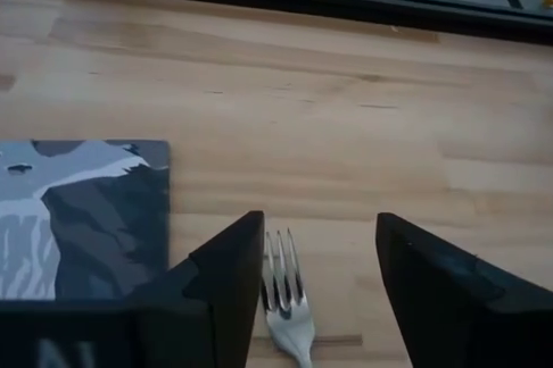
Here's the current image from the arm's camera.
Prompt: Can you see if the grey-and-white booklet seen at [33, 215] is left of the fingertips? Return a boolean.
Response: True

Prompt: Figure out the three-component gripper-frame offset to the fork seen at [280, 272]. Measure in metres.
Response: 0.016 m to the left, 0.056 m down, 0.058 m forward.

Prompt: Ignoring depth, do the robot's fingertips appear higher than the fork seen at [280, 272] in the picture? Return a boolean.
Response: True.

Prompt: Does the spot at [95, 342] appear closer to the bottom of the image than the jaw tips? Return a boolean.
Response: True.

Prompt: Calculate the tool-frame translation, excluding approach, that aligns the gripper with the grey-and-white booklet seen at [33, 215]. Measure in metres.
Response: 0.130 m to the left, 0.024 m down.

